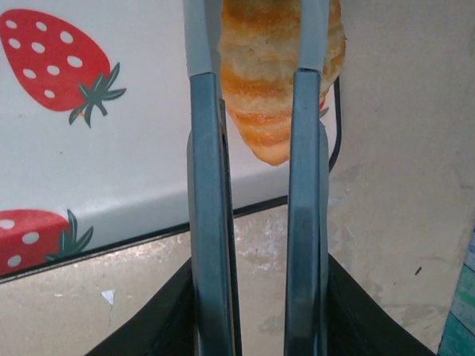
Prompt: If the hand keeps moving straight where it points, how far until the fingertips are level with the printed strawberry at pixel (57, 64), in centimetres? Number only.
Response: 10.3

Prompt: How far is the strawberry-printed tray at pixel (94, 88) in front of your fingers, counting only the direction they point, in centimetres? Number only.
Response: 10.6

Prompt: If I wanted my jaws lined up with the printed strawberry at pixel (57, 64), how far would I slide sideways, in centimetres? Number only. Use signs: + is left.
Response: 11.0

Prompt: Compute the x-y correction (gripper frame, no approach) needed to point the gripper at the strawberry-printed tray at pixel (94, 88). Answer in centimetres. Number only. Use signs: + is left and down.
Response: 9.5, -2.9

